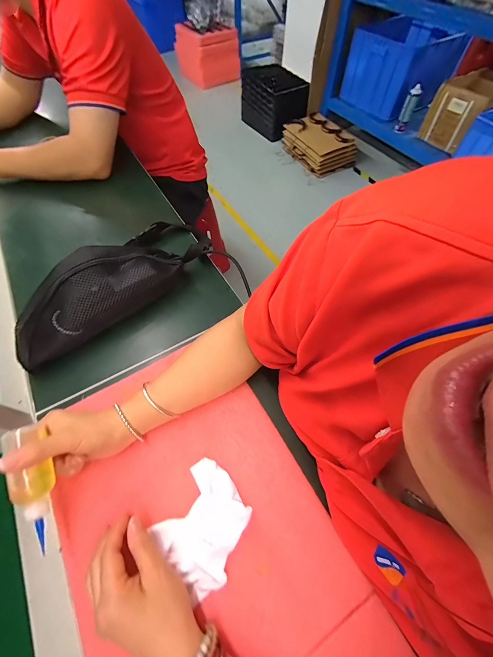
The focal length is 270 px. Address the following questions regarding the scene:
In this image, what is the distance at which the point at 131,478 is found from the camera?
32.7cm

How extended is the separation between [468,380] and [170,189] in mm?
939

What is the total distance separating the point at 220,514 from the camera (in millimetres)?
298

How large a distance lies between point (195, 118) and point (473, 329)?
2.853 meters

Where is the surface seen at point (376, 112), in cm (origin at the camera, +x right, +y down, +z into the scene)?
(83.0, -138.4, 173.6)

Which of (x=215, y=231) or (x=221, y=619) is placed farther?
(x=215, y=231)

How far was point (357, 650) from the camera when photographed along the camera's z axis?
0.252 metres

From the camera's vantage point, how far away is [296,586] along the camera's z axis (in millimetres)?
277

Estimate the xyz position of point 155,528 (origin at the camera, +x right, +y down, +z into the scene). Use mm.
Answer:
(-101, 223, 294)

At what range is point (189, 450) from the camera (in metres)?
0.343

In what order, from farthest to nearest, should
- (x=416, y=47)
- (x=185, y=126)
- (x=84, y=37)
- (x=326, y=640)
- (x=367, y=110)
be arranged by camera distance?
1. (x=367, y=110)
2. (x=416, y=47)
3. (x=185, y=126)
4. (x=84, y=37)
5. (x=326, y=640)

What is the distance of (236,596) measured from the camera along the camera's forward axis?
10.61 inches

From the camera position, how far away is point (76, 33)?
49.6cm

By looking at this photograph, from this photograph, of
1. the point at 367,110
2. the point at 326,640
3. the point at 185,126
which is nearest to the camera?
the point at 326,640

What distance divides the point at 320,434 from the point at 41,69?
1060 mm

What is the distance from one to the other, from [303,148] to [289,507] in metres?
2.118

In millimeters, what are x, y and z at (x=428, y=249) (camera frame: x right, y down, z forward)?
(91, -39, 135)

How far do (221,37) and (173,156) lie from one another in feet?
6.298

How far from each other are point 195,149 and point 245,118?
160.9 centimetres

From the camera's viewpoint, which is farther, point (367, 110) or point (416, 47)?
point (367, 110)

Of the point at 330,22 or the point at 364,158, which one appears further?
the point at 364,158

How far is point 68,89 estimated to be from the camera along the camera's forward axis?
0.534 meters

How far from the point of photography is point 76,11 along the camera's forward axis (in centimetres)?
48.4
